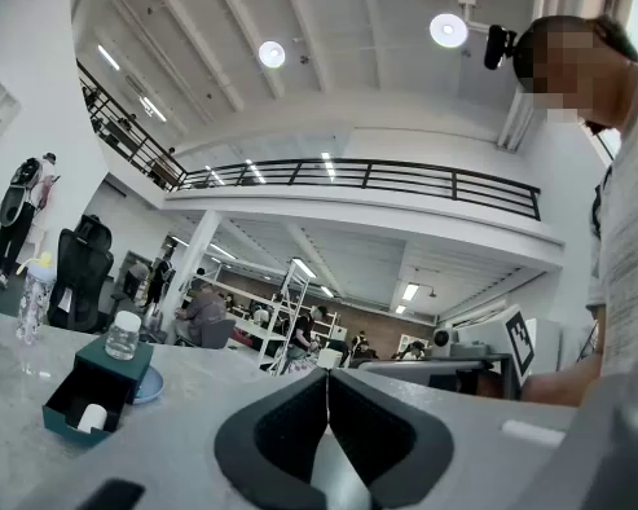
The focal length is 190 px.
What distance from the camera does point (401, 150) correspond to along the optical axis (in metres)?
2.898

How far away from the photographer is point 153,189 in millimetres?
3789

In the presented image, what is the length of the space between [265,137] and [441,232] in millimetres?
4069

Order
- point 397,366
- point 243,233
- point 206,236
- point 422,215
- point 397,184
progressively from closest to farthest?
point 397,366, point 422,215, point 397,184, point 206,236, point 243,233

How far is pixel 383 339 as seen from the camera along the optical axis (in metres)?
5.329

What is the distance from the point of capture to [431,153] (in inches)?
107.17

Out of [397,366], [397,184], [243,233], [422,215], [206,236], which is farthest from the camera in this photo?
[243,233]

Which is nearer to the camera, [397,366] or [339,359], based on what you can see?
[397,366]

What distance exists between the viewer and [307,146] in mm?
3976

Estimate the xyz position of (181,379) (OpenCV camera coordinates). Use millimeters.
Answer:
(-516, 450, 555)

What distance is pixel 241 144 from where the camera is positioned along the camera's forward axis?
4.308m

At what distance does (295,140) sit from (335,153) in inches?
35.95

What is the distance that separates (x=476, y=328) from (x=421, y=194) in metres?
2.744

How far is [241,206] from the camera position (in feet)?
10.421

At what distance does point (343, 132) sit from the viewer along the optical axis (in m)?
3.555

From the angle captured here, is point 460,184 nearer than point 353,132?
Yes

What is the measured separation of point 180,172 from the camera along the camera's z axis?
4.633m

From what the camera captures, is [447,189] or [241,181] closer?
[447,189]

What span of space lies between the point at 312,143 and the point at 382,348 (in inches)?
225.49

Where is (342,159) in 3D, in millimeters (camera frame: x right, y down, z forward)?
(375, -1589, 3098)

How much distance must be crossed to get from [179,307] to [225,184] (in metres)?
2.611

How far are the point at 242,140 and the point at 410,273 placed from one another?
4798 mm

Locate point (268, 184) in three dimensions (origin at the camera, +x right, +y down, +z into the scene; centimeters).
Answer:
(-90.8, -128.0, 341.4)
